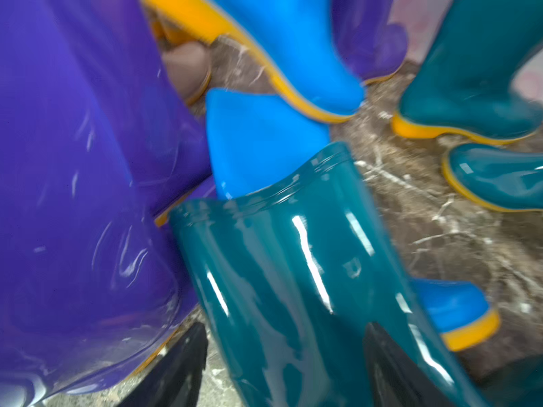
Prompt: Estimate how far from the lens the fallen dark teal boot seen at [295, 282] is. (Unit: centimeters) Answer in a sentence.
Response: Along the camera's viewing axis, the fallen dark teal boot seen at [295, 282] is 17.7 centimeters out.

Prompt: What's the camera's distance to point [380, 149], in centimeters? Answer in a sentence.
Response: From where the picture was taken, point [380, 149] is about 35.3 centimeters away.

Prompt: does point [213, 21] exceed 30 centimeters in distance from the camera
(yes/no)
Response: No

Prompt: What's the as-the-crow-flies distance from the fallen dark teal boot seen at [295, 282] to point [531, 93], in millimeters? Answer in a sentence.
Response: The segment joining the fallen dark teal boot seen at [295, 282] and point [531, 93] has a length of 572 millimeters.

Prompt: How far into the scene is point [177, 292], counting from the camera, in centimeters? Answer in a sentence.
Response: Point [177, 292] has a depth from the camera of 18.6 centimeters.

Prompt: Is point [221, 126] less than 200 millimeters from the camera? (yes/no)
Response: No

